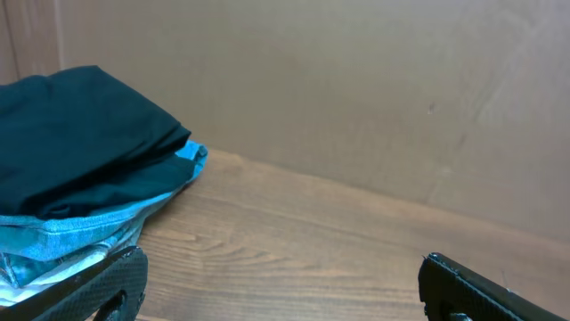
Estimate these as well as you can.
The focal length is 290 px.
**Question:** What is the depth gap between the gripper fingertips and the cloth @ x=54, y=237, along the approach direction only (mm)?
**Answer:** That'd be 129 millimeters.

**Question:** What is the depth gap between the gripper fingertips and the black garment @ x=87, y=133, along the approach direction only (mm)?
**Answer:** That'd be 200 millimeters.

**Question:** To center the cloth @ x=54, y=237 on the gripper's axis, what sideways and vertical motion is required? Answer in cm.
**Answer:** To center the cloth @ x=54, y=237 on the tool axis, the gripper moves 20.7 centimeters to the left and 10.2 centimeters down.

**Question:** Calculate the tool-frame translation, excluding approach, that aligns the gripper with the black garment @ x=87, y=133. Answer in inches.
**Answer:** Shift 7.8 inches to the left and 1.1 inches down.

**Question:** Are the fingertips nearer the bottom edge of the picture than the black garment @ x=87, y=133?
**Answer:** Yes.

